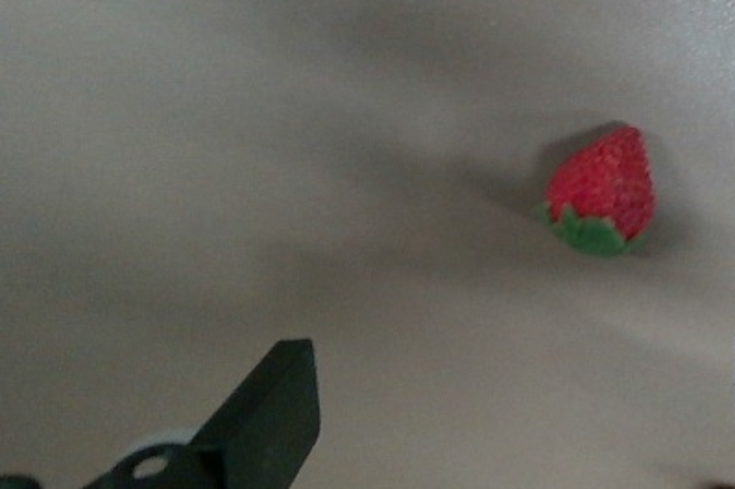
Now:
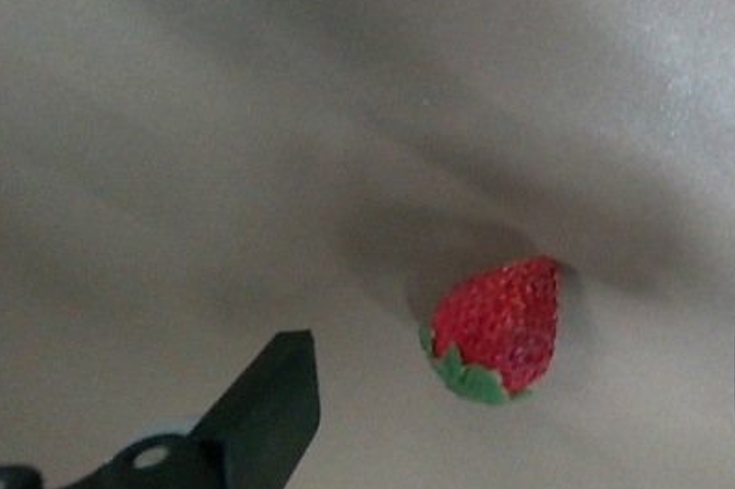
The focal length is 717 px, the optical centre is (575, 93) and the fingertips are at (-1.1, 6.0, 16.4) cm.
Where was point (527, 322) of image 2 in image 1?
[623, 174]
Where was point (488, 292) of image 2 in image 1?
[586, 159]
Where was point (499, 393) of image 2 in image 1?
[615, 238]
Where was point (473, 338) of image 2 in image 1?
[581, 196]
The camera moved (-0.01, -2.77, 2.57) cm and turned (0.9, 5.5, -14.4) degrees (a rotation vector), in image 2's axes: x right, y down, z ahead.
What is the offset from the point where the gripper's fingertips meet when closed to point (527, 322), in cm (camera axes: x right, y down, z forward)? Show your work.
In image 1: (623, 174)
Lens distortion: small
Without the rotation = (623, 174) rotated by (-0.9, -5.5, 14.4) degrees = (532, 186)
Disparity in y = 186 − 322 = -136 px
Pixels from centre = 186 − 93 = 93 px
Depth = (focal length × move down − pixels from centre × move ahead) / disparity = (717 × (-2.77) − 93 × 2.57) / (-136) = (-1986.09 − 239.01) / (-136) = -2225.1 / (-136) = 16.4 cm
Right of the camera = (x − centre x) × depth / focal length = (527 − 575) × 16.4 / 717 = -1.1 cm
Down from the camera = (y − centre y) × depth / focal length = (322 − 93) × 16.4 / 717 = 5.2 cm
From the fingertips = (right, down, depth) − fingertips = (-1.1, 5.2, 16.4) − (-1.1, 6.0, 16.4) = (0.0, -0.8, 0.0) cm
Between the fingers? yes
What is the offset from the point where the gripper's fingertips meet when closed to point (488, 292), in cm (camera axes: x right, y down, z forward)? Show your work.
In image 1: (586, 159)
Lens distortion: small
Without the rotation = (586, 159) rotated by (-0.9, -5.5, 14.4) degrees = (499, 163)
Disparity in y = 163 − 292 = -129 px
Pixels from centre = 163 − 93 = 70 px
Depth = (focal length × move down − pixels from centre × move ahead) / disparity = (717 × (-2.77) − 70 × 2.57) / (-129) = (-1986.09 − 179.9) / (-129) = -2165.99 / (-129) = 16.8 cm
Right of the camera = (x − centre x) × depth / focal length = (488 − 575) × 16.8 / 717 = -2.0 cm
Down from the camera = (y − centre y) × depth / focal length = (292 − 93) × 16.8 / 717 = 4.7 cm
From the fingertips = (right, down, depth) − fingertips = (-2.0, 4.7, 16.8) − (-1.1, 6.0, 16.4) = (-0.9, -1.3, 0.4) cm
Between the fingers? maybe
